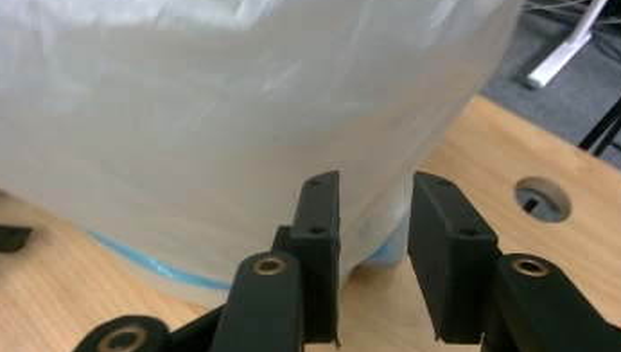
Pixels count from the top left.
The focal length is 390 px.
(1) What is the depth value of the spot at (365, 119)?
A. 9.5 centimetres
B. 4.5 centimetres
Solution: A.
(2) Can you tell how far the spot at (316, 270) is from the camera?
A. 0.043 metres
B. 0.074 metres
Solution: B.
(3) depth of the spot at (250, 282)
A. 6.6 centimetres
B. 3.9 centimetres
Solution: A.
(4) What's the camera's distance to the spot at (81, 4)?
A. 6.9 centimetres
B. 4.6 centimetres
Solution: A.
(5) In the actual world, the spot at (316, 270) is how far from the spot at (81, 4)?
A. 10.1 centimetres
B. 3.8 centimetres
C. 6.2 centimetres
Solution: C.
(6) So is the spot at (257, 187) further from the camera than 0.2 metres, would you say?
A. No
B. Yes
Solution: A.
